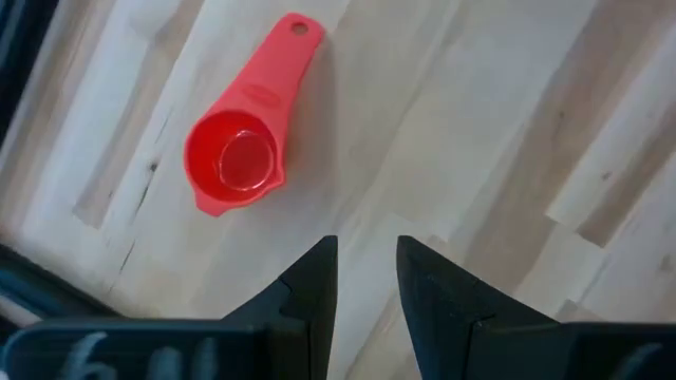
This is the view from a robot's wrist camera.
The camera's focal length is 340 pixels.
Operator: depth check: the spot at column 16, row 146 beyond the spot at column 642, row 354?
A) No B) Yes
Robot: B) Yes
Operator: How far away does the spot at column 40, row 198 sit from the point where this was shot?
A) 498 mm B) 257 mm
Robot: B) 257 mm
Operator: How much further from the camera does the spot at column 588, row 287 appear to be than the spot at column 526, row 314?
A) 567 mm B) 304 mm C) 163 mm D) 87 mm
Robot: C) 163 mm
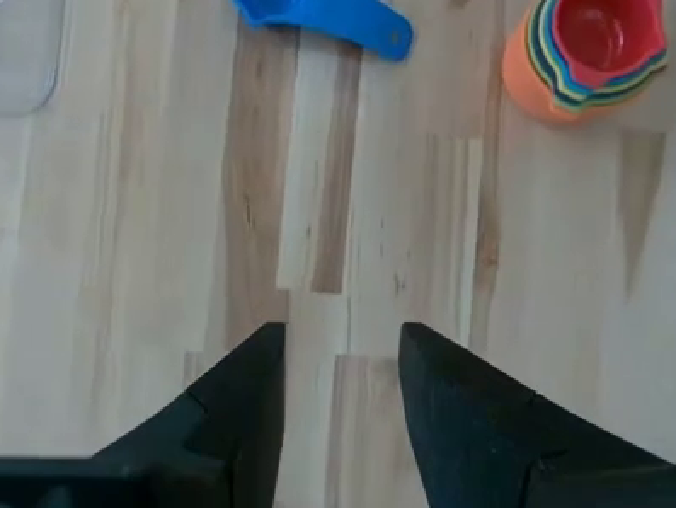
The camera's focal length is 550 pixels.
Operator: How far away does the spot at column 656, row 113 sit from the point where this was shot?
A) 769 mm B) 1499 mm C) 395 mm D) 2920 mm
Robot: C) 395 mm
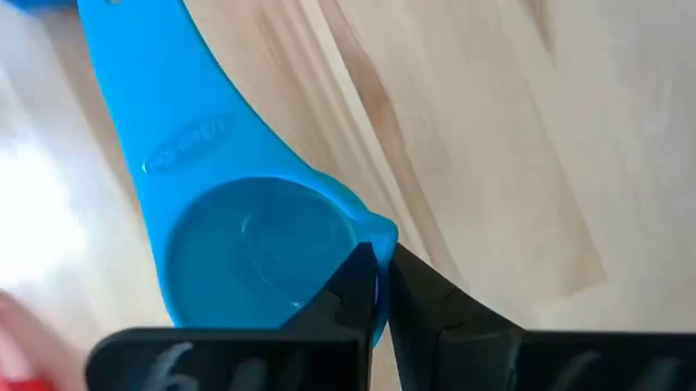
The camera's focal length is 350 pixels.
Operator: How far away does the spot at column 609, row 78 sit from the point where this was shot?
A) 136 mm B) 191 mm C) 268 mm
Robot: B) 191 mm
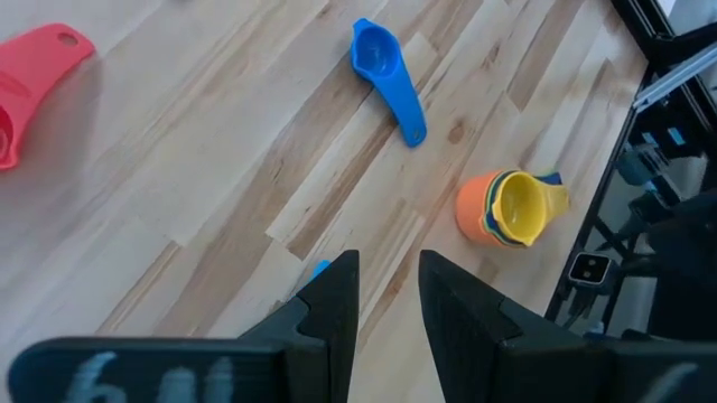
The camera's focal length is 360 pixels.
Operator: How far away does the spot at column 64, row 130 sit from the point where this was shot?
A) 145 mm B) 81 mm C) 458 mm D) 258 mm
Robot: D) 258 mm
